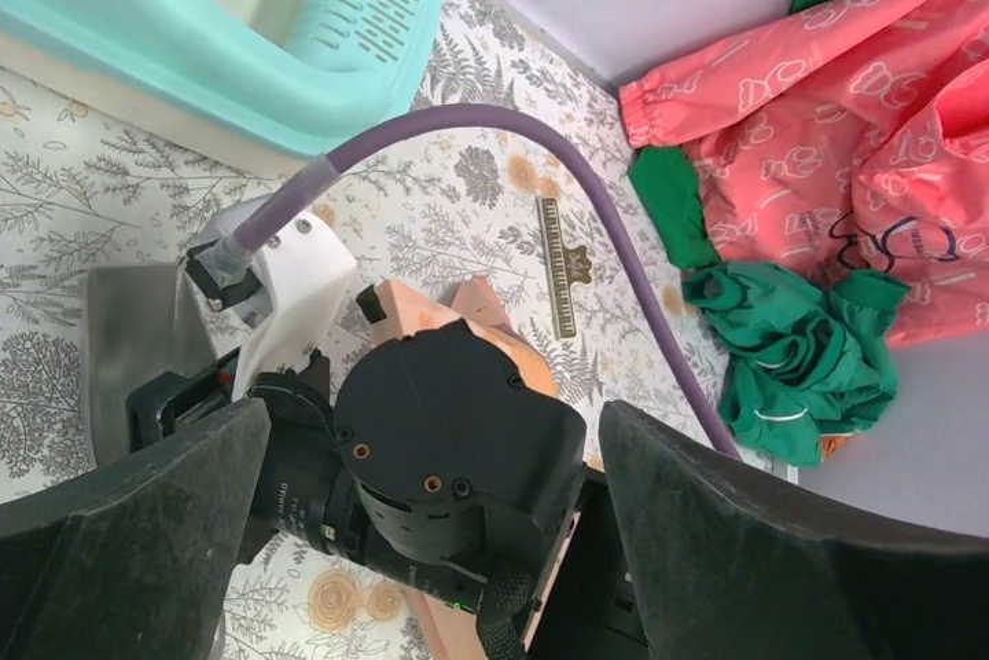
[request] What's the distance from the claw tips to the litter box at (256, 79)? I need it in centimeters. Reply in plain English.
[reply] I estimate 24.8 centimetres.
